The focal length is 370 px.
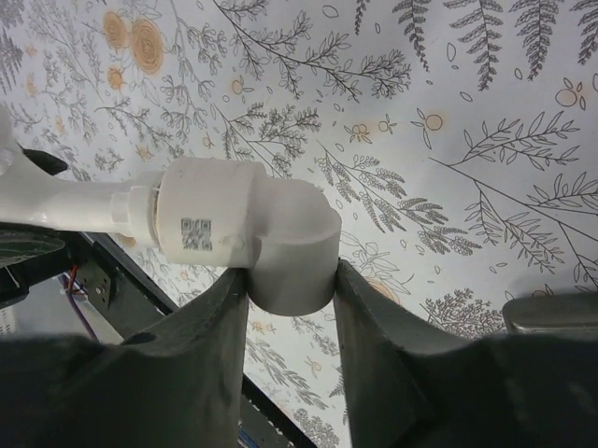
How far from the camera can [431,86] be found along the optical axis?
0.184 metres

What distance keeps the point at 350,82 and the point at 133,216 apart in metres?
0.143

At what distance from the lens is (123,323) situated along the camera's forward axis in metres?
0.478

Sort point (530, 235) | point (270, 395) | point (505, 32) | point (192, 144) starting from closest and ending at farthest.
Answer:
point (505, 32)
point (530, 235)
point (192, 144)
point (270, 395)

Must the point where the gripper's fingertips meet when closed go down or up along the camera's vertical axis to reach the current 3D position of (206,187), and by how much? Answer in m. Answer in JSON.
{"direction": "up", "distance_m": 0.029}

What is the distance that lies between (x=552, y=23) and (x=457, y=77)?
0.040 metres

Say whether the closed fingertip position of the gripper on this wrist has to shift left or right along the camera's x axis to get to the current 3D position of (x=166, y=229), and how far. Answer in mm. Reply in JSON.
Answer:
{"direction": "left", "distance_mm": 39}

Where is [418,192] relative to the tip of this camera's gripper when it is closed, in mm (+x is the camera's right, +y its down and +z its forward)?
(70, -36, 58)

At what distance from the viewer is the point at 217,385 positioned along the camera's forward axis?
0.079 meters

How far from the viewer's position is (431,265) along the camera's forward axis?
0.218 metres

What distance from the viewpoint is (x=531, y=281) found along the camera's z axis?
0.190m

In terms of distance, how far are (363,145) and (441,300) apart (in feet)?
0.346

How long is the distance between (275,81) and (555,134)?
0.513 ft

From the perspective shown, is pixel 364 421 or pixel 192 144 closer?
pixel 364 421

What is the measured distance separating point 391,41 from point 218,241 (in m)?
0.143

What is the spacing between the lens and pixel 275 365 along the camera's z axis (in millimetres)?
338

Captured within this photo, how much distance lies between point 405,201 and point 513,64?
8.4 cm

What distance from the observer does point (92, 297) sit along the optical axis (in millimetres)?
493

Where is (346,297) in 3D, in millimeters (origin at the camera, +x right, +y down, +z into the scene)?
(15, 22, 113)

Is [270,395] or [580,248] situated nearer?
[580,248]

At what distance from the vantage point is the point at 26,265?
428mm

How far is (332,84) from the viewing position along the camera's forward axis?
0.212 m

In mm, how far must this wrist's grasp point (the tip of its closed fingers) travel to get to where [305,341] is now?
173

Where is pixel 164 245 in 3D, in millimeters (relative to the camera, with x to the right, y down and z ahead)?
(-43, 6, 118)

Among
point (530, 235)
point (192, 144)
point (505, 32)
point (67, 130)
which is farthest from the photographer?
point (67, 130)

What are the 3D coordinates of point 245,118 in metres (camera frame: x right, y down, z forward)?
(-0.037, -0.075, 0.256)

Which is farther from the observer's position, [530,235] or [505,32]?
[530,235]
